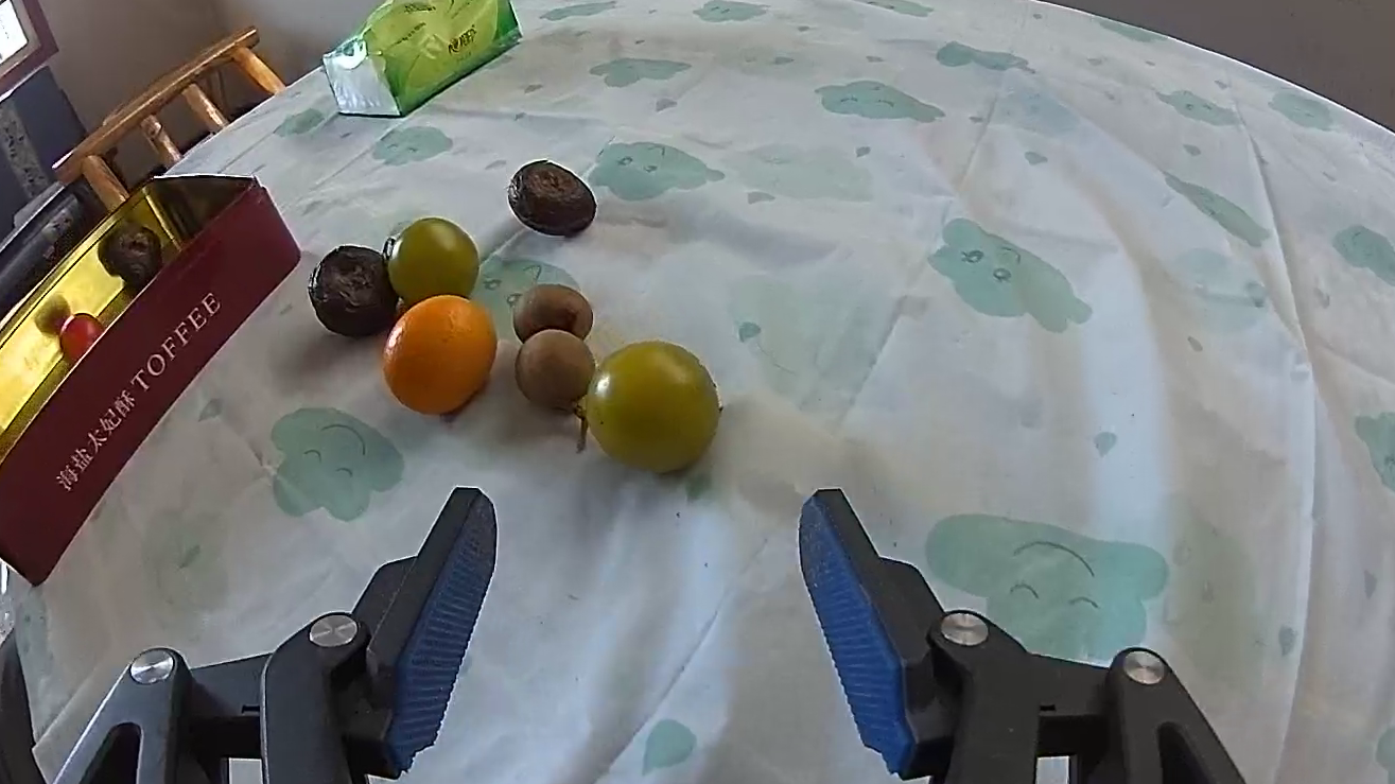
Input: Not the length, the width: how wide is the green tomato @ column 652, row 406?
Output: 3.5 centimeters wide.
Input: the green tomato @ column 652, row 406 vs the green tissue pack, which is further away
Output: I think the green tissue pack.
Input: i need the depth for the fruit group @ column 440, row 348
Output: The depth is 20.1 centimeters.
